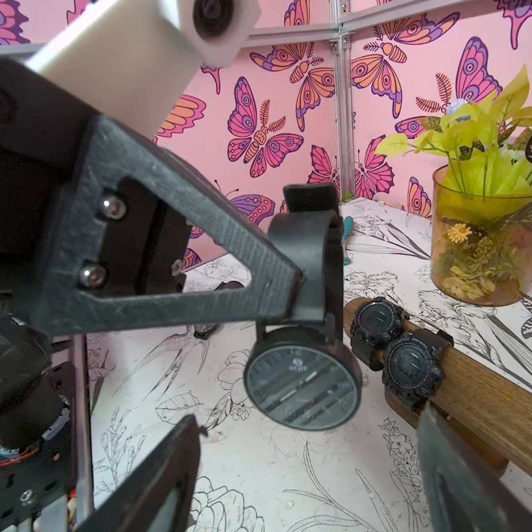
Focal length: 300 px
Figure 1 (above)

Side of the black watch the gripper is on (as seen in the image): left
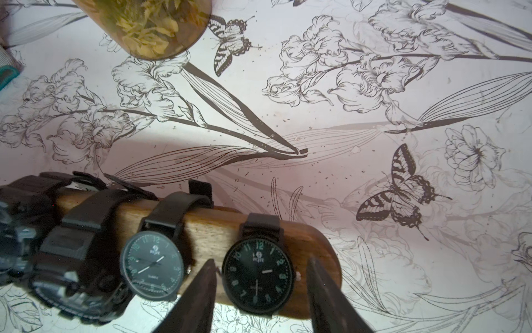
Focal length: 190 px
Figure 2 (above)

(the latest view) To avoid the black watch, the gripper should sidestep right.
